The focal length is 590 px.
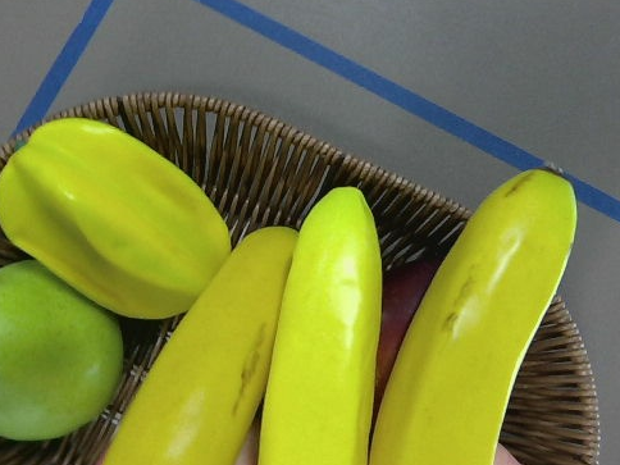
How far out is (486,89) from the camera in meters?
0.31

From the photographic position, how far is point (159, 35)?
300 millimetres

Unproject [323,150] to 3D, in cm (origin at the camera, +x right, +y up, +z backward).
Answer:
(0.6, 3.7, -26.3)

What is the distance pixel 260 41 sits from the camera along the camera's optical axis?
0.30m

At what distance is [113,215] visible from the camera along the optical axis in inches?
8.95

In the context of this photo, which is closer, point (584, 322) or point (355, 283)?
point (355, 283)

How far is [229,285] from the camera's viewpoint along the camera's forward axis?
0.23m

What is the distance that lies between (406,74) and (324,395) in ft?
0.60

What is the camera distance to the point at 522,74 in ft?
1.03

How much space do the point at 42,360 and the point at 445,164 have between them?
0.21 meters

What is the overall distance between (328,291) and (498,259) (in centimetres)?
5.8

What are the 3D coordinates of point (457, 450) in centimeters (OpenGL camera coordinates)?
(4.7, -6.9, -19.4)

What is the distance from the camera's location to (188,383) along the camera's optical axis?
0.20 m

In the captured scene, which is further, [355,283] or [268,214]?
[268,214]

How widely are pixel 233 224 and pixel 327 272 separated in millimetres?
94

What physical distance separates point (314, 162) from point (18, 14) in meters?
0.17

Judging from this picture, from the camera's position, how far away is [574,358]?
0.876ft

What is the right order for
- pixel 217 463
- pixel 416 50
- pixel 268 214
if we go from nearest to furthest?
pixel 217 463 < pixel 268 214 < pixel 416 50

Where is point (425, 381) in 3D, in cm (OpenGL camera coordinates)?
(3.8, -4.8, -19.7)

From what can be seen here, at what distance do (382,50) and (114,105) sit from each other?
141 mm

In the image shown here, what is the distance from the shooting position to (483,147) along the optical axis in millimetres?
312

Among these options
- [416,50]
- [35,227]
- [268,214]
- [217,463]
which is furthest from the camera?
[416,50]

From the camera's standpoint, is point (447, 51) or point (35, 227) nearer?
point (35, 227)
